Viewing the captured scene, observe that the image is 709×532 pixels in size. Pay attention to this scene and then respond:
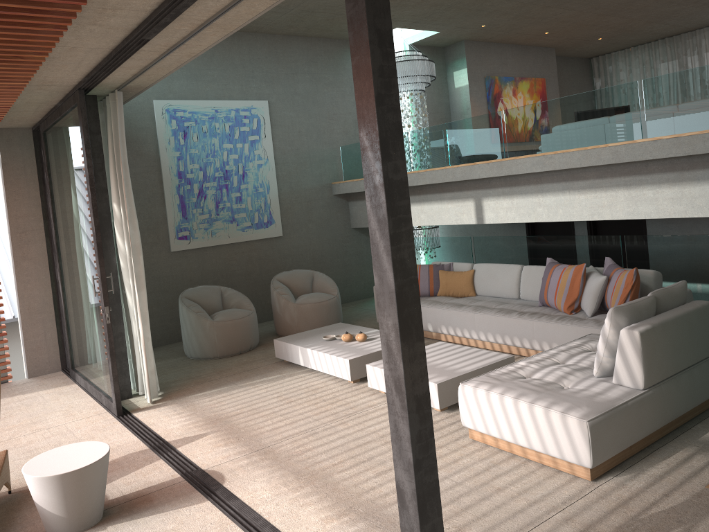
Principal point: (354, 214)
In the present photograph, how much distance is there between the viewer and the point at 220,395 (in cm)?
573

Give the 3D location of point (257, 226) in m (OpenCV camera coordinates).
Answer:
(-1.43, 0.18, 9.03)

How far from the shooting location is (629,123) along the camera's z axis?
596 centimetres

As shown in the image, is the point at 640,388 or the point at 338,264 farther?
the point at 338,264

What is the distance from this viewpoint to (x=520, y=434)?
3.73 meters

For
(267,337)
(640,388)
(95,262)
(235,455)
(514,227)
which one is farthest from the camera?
(514,227)

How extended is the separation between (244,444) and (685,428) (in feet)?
9.91

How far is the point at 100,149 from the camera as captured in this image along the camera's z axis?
19.3 feet

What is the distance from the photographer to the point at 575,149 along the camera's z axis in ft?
20.4

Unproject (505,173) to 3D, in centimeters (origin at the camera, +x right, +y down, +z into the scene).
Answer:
(173, -47, 699)

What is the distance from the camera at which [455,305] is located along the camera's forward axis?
6758 millimetres

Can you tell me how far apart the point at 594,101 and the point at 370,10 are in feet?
15.2

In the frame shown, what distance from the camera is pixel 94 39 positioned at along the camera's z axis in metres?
4.07

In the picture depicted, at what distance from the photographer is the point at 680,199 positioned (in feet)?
18.8

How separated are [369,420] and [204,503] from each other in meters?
1.45

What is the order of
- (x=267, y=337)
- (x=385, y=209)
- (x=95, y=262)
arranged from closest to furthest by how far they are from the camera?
1. (x=385, y=209)
2. (x=95, y=262)
3. (x=267, y=337)

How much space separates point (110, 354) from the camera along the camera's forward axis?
5.41 meters

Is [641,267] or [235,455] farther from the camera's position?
[641,267]

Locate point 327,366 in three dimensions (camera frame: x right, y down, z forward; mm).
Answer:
(-263, 1465, 5893)

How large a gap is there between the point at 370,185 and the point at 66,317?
582cm

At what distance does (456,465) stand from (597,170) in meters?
3.78

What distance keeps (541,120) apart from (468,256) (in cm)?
257

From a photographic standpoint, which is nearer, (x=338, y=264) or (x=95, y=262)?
(x=95, y=262)
